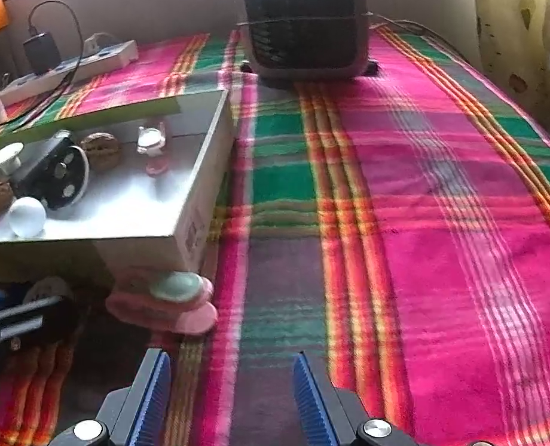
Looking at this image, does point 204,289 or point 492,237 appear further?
point 492,237

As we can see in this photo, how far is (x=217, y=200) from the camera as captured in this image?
0.693 feet

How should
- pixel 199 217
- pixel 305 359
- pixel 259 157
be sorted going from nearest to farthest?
1. pixel 305 359
2. pixel 199 217
3. pixel 259 157

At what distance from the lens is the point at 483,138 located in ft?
0.813

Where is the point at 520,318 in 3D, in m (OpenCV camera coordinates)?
(0.114, 0.039, 0.137)

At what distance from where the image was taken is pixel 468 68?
0.368 meters

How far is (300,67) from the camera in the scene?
0.317m

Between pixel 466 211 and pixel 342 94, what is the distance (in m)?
0.164

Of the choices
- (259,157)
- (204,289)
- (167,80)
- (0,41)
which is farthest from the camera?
(0,41)

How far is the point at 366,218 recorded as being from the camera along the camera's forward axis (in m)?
0.191

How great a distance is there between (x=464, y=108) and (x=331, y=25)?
0.439 ft

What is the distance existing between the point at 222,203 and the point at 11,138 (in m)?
0.228

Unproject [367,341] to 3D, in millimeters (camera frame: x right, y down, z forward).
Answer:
(38, 46, 138)

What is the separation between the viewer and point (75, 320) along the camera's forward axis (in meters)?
0.141

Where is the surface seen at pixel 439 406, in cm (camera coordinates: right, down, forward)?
(6.3, 6.5, 11.4)

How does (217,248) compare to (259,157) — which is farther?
(259,157)

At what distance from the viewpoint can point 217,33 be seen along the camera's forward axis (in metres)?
0.546

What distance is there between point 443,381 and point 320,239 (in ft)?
0.293

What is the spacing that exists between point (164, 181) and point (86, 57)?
409 mm

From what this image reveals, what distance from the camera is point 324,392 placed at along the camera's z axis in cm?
9.1

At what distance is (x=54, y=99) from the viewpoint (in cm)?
41.9

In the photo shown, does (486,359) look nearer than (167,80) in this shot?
Yes

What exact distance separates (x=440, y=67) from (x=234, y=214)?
1.072 feet
